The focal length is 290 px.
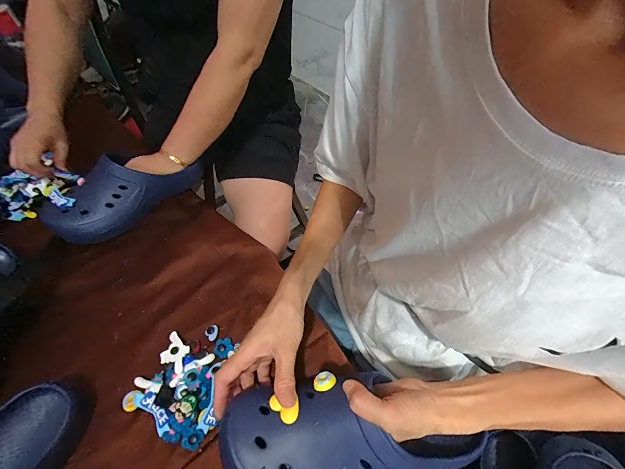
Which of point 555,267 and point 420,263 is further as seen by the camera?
point 420,263

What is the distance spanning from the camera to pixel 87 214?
493mm

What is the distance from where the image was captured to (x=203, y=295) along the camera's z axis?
453mm

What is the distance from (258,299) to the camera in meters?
0.446

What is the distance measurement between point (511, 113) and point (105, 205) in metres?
0.576

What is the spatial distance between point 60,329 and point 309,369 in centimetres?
35.5

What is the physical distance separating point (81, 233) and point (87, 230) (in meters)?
0.011

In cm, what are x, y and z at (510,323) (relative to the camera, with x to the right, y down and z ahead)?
(15.1, 6.8, 22.3)

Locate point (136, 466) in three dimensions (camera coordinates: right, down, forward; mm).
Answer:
(-206, 271, 343)

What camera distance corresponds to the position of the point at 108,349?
413mm

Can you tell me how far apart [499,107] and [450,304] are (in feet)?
0.529

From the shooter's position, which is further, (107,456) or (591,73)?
(107,456)

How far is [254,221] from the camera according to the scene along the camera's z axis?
0.701 meters

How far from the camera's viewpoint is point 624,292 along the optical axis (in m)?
0.173

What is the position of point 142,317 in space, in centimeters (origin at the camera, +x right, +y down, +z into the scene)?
(-25.5, 12.5, 44.0)

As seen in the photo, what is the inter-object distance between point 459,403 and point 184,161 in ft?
1.874

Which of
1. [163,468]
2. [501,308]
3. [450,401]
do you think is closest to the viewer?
[501,308]

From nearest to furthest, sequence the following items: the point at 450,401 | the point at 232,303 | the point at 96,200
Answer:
the point at 450,401, the point at 232,303, the point at 96,200

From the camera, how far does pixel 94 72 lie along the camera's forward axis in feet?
3.652

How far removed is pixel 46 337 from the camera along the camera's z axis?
0.402 metres

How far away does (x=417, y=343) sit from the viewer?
0.399 metres

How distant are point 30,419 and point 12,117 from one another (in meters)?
0.719

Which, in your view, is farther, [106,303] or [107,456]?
[106,303]
